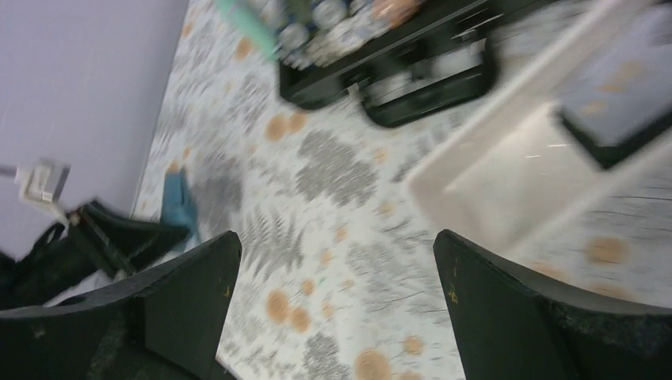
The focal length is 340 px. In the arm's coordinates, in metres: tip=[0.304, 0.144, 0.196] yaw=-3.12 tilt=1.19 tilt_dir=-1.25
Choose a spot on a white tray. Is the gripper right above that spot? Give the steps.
White tray: pixel (498, 195)
Going straight down, the gripper lands at: (473, 251)
Gap right in the picture ≈ 0.025 m
Gap up in the picture ≈ 0.045 m
Picture right, in the arm's axes = (cos(yaw), sin(yaw)) = (cos(-3.12), sin(-3.12)) = (-1.000, -0.022)
Picture up, in the arm's axes = (-sin(yaw), cos(yaw)) = (0.022, -1.000)
Move = gap right · picture right + gap up · picture up = 0.025 · (-1.000, -0.022) + 0.045 · (0.022, -1.000) = (-0.024, -0.046) m
Goal = tip + move = (0.304, 0.144) + (-0.024, -0.046) = (0.280, 0.098) m
Length of the move = √((-0.024)² + (-0.046)²) = 0.052 m
Lined up (within 0.02 m)? 0.052 ≥ 0.02, so no
